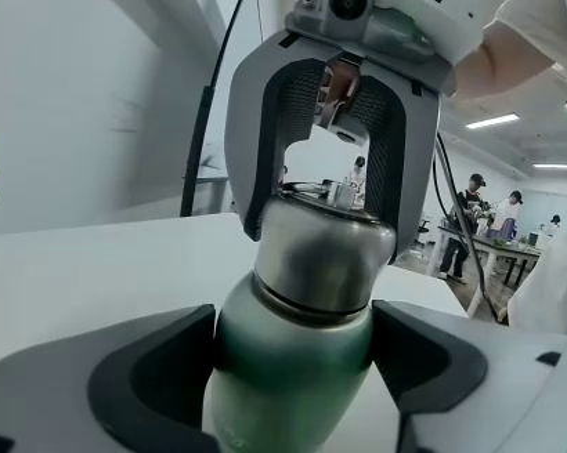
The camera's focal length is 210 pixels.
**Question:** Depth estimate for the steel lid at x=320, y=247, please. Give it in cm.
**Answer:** 7.2 cm.

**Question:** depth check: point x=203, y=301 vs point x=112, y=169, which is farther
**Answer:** Point x=112, y=169.

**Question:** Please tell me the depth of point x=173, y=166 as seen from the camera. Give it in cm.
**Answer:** 104.9 cm.

